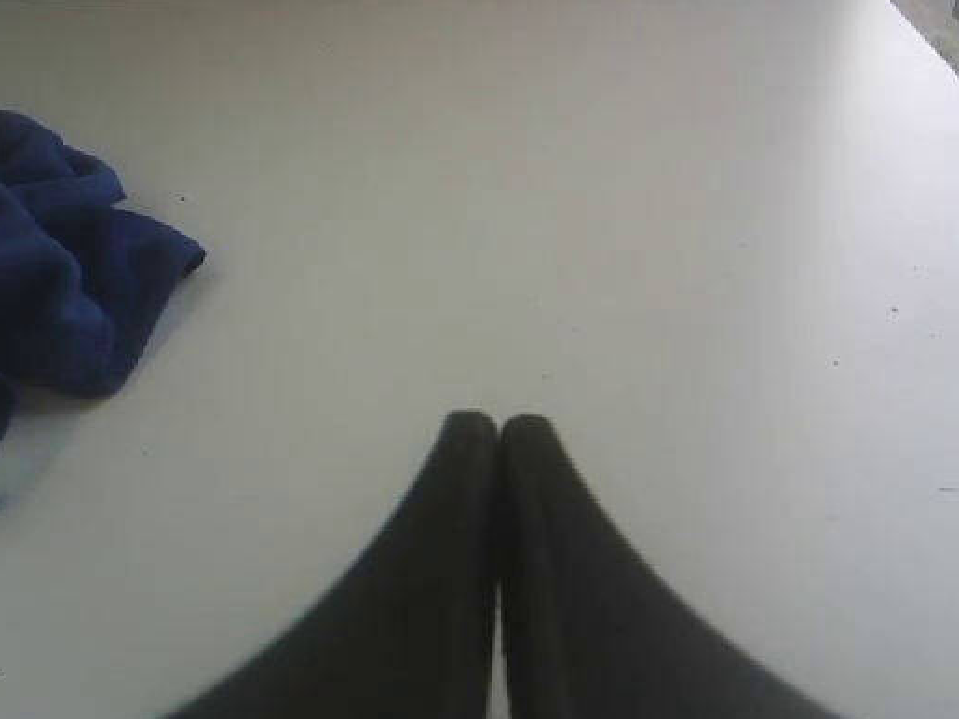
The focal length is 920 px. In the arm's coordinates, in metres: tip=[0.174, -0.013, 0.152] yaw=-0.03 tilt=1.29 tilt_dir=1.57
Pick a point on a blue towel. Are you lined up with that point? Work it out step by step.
Blue towel: pixel (40, 284)
Where the gripper would land if it went straight down: below the picture
Gap right in the picture: about -0.184 m
Gap up in the picture: about 0.203 m
Picture right, in the arm's axes = (cos(yaw), sin(yaw)) = (cos(-0.03), sin(-0.03)) = (1.000, -0.030)
Picture up, in the arm's axes = (-sin(yaw), cos(yaw)) = (0.030, 1.000)
Move = gap right * picture right + gap up * picture up = -0.184 * (1.000, -0.030) + 0.203 * (0.030, 1.000) = (-0.178, 0.209) m
Target = tip + move = (0.174, -0.013) + (-0.178, 0.209) = (-0.004, 0.196) m
Distance to move = sqrt((-0.178)^2 + 0.209^2) = 0.275 m
Lined up (within 0.02 m)? 0.275 >= 0.02, so no
